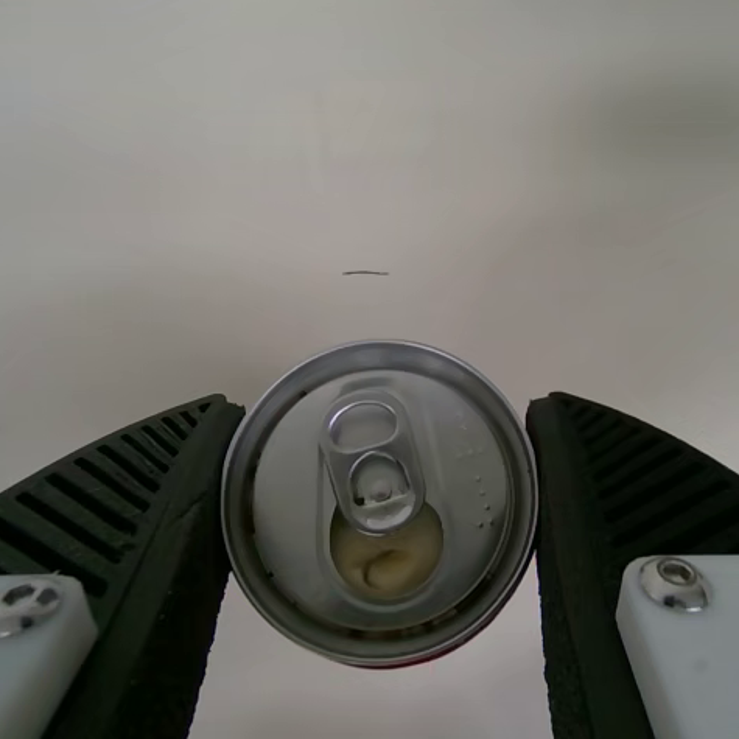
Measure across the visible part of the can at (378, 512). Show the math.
Real size: about 5.7 cm
Edge pixels: (378, 341), (378, 668)
Size in pixels = 668 - 341 = 327 px
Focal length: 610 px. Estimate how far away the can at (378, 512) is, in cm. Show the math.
Distance = focal length * real size / size in pixels = 610 * 5.7 / 327 = 10.6 cm
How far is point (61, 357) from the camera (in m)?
0.289
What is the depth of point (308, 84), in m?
0.346
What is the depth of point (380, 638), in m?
0.099
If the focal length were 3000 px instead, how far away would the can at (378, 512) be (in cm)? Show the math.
Distance = focal length * real size / size in pixels = 3000 * 5.7 / 327 = 52.3 cm
